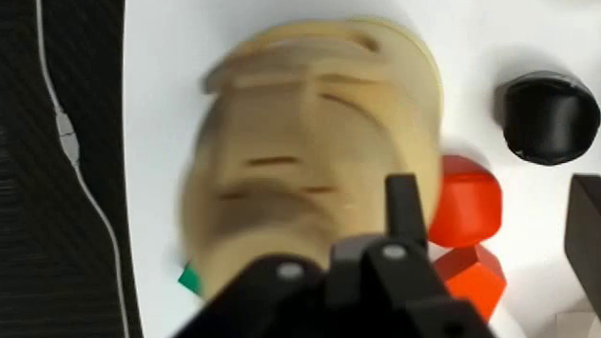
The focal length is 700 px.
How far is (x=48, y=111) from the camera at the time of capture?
132.0cm

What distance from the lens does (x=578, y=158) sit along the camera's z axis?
1.428 ft

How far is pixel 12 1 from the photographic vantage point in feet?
4.189

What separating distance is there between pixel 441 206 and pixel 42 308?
119.5cm

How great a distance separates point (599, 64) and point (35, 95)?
1.118 meters

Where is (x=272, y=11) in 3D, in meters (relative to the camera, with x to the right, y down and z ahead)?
(-0.017, -0.098, 0.433)

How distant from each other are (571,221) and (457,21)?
0.281 m

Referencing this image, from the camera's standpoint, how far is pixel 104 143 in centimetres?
131.6

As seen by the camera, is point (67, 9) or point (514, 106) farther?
point (67, 9)

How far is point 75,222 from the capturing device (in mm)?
1370

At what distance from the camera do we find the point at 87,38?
1.267 m

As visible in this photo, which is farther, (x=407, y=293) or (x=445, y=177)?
(x=445, y=177)

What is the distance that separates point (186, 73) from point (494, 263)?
0.765 feet

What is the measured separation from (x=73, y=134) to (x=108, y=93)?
0.354ft

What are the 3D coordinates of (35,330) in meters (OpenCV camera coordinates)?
(-0.517, 0.317, 1.446)

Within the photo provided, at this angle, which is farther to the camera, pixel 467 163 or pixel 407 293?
pixel 467 163

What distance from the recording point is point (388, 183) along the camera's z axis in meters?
0.158

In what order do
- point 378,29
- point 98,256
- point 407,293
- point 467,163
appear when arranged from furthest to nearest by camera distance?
point 98,256, point 467,163, point 378,29, point 407,293

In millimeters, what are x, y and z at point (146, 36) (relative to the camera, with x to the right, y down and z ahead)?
(-96, -84, 448)

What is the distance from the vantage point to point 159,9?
0.442m

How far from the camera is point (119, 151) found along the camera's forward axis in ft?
4.320

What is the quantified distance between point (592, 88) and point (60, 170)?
43.98 inches

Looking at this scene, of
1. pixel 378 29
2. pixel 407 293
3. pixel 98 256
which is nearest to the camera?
pixel 407 293
